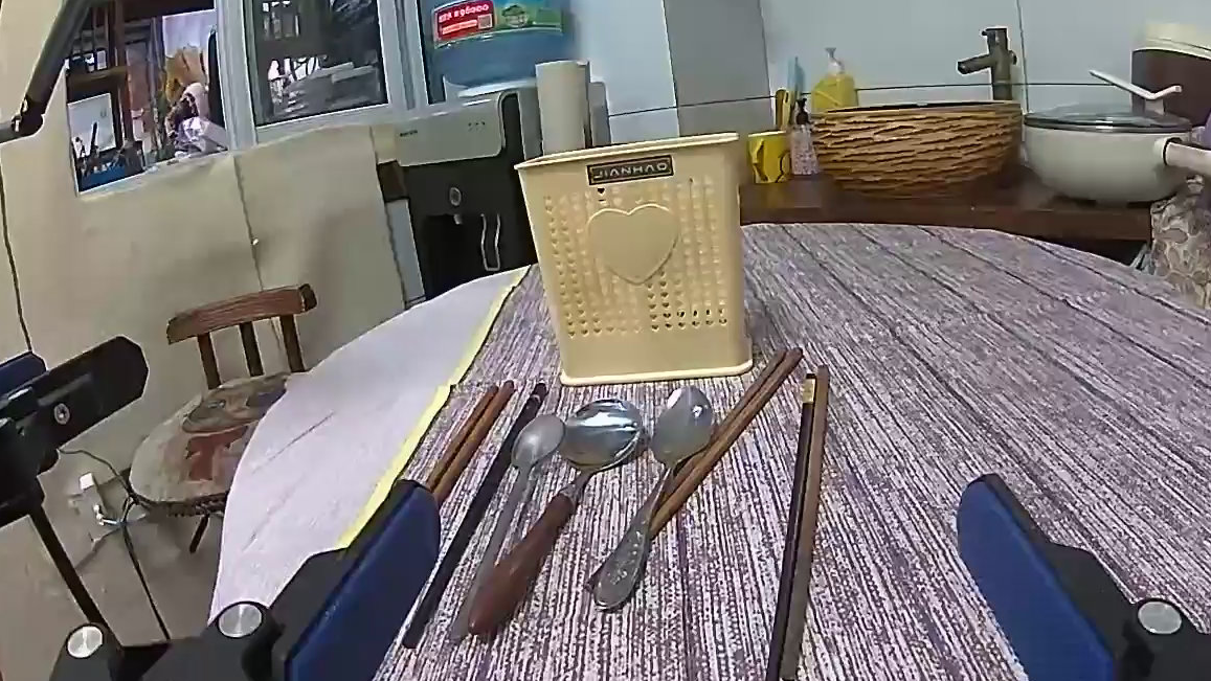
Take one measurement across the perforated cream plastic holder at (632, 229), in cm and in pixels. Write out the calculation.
True size: about 13.1 cm
Edges: (541, 274), (741, 253)
Apparent size = sqrt((741 - 541)^2 + (274 - 253)^2) = 201 px
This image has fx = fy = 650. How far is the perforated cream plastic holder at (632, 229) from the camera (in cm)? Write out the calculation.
Distance from the camera = focal length * true size / apparent size = 650 * 13.1 / 201 = 42.4 cm
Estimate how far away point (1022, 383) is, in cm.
35.6
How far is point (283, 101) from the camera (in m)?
1.00
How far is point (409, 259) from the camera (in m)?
1.21
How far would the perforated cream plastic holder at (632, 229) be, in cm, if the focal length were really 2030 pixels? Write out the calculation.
Distance from the camera = focal length * true size / apparent size = 2030 * 13.1 / 201 = 132.3 cm
